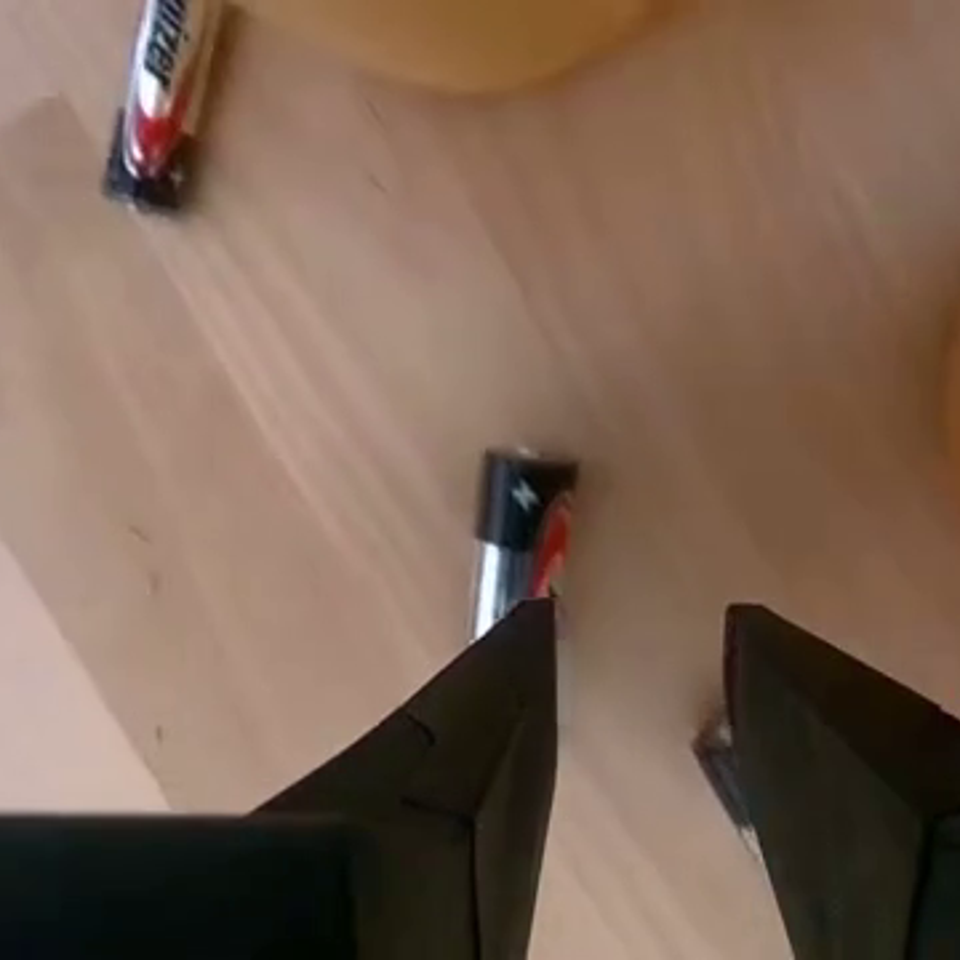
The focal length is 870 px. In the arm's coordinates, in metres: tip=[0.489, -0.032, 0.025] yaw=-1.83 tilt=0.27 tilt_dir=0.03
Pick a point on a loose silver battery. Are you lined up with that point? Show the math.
Loose silver battery: pixel (518, 542)
Where the gripper would land: (656, 596)
Offset right in the image: about -0.020 m
Offset up in the image: about 0.010 m
Image right, in the arm's axes = (cos(yaw), sin(yaw)) = (cos(-1.83), sin(-1.83)) = (-0.256, -0.967)
Image up, in the arm's axes = (-sin(yaw), cos(yaw)) = (0.967, -0.256)
Move = offset right * image right + offset up * image up = -0.020 * (-0.256, -0.967) + 0.010 * (0.967, -0.256) = (0.015, 0.017) m
New position = tip + move = (0.489, -0.032) + (0.015, 0.017) = (0.504, -0.015) m
Length of the move = sqrt(0.015^2 + 0.017^2) = 0.023 m
Lined up (within 0.02 m)? 0.023 >= 0.02, so no
